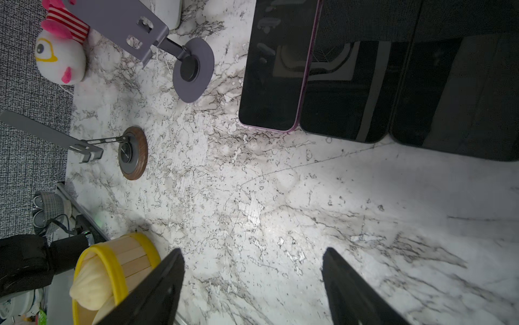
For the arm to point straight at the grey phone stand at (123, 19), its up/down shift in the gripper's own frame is 0.122 meters up.
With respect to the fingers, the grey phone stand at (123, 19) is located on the left.
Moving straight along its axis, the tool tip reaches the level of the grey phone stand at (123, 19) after 0.176 meters.
